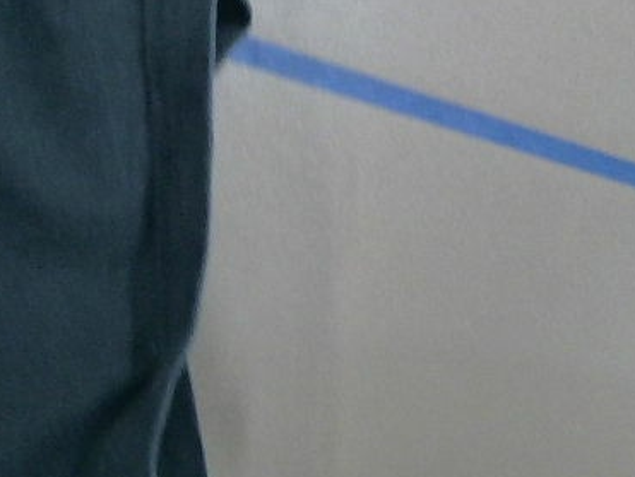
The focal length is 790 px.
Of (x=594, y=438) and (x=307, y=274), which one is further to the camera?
(x=594, y=438)

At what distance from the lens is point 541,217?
298 millimetres

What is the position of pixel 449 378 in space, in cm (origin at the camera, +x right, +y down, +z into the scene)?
(4.4, 4.7, 26.7)

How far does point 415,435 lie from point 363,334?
1.46 inches

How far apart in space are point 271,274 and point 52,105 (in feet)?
0.273

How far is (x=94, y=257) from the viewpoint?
0.640ft

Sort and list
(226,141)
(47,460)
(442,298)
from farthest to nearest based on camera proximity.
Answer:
(442,298) > (226,141) > (47,460)

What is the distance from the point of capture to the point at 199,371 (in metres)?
0.228

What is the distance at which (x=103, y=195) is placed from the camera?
197mm

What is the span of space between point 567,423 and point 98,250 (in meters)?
0.182

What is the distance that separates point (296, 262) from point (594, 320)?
0.123 metres

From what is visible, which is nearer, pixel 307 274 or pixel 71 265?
pixel 71 265

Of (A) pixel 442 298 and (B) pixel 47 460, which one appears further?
(A) pixel 442 298

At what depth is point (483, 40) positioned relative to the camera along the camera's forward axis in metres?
0.299

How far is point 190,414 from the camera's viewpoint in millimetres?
200

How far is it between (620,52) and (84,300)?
24.5 cm

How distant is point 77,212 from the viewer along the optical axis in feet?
0.639

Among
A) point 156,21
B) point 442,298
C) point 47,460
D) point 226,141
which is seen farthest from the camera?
point 442,298

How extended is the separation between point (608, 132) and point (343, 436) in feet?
0.545

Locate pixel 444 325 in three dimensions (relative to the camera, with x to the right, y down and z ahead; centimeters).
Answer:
(4.3, 3.0, 27.0)

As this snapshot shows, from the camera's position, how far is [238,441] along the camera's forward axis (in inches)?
9.04

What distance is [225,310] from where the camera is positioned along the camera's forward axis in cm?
23.5

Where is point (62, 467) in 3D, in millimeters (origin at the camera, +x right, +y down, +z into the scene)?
(-62, 56, 187)
